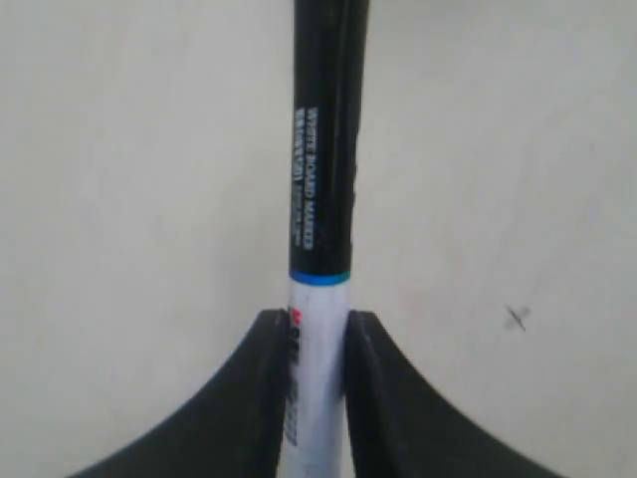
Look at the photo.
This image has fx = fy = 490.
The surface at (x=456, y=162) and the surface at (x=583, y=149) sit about 3.3 cm from each other.
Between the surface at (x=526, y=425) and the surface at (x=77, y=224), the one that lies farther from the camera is the surface at (x=77, y=224).
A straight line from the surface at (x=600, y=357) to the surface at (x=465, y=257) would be 4.9 cm long.
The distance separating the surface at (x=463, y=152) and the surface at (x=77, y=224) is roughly 15.8 cm.
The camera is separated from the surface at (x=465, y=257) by 15.4 cm.
